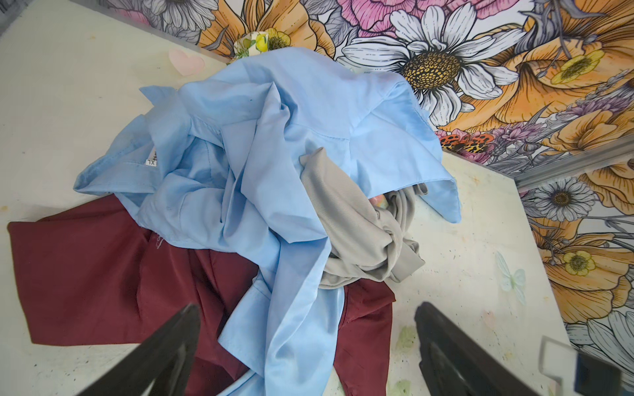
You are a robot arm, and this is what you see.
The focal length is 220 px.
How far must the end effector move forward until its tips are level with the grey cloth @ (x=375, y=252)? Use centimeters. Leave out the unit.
14.6
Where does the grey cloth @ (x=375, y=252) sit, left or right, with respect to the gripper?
right
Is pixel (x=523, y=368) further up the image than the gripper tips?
no
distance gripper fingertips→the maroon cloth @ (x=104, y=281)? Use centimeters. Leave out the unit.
23.8
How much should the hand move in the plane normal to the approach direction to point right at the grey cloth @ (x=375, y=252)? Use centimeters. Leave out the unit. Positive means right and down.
8.1, 9.4
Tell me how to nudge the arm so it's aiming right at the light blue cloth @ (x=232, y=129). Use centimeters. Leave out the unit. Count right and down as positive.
-8.7, -3.1
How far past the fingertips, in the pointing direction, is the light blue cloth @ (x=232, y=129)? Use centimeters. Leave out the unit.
20.2
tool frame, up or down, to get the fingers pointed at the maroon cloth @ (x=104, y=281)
down
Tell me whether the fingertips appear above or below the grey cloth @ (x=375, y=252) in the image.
below
